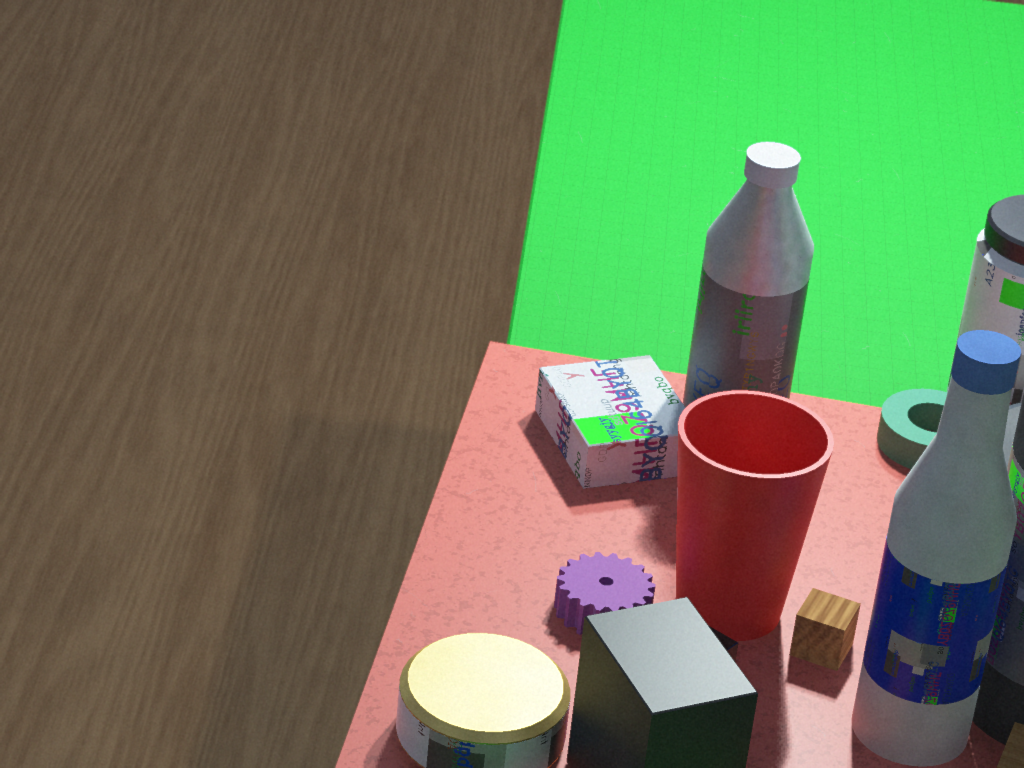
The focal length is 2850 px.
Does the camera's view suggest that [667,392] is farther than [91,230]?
No

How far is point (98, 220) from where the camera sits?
10.955 ft

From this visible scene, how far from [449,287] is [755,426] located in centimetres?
178.6

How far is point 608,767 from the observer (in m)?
1.362

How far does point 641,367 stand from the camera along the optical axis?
5.485 feet

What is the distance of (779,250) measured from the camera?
62.53 inches

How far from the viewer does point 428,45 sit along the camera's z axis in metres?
3.805

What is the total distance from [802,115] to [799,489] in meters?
0.642

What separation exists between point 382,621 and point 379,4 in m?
1.380

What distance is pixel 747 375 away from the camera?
1626 mm

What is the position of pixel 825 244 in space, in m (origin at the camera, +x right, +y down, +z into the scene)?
(0.207, -0.092, 1.883)

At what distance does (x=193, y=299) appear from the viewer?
3.209m

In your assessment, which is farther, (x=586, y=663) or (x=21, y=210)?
(x=21, y=210)

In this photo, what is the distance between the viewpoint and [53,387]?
3034 mm

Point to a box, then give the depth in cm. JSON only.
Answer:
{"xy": [612, 419], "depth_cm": 162.2}

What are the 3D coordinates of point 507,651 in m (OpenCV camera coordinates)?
(-0.002, 0.134, 1.426)

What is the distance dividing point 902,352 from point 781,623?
1.010ft

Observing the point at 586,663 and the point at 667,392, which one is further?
the point at 667,392
